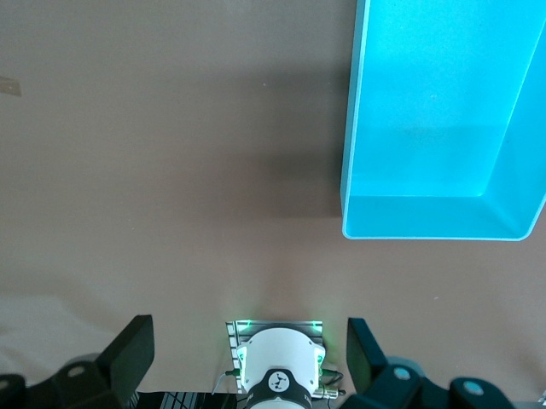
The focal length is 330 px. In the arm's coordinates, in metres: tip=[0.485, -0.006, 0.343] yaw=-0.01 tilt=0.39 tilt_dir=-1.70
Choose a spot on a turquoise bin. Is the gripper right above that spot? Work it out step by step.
Turquoise bin: pixel (444, 155)
Where the gripper would land: (276, 130)
Error right in the picture ~ 0.243 m
Error up in the picture ~ -0.036 m
Picture right, in the arm's axes = (cos(yaw), sin(yaw)) = (cos(-0.01), sin(-0.01)) = (1.000, -0.010)
Picture up, in the arm's axes = (-sin(yaw), cos(yaw)) = (0.010, 1.000)
Move = error right * picture right + error up * picture up = 0.243 * (1.000, -0.010) + (-0.036) * (0.010, 1.000) = (0.243, -0.038) m
Goal = tip + move = (0.485, -0.006) + (0.243, -0.038) = (0.728, -0.044) m
Length of the move = sqrt(0.243**2 + (-0.038)**2) = 0.246 m
Lined up (within 0.02 m)? 0.246 >= 0.02, so no
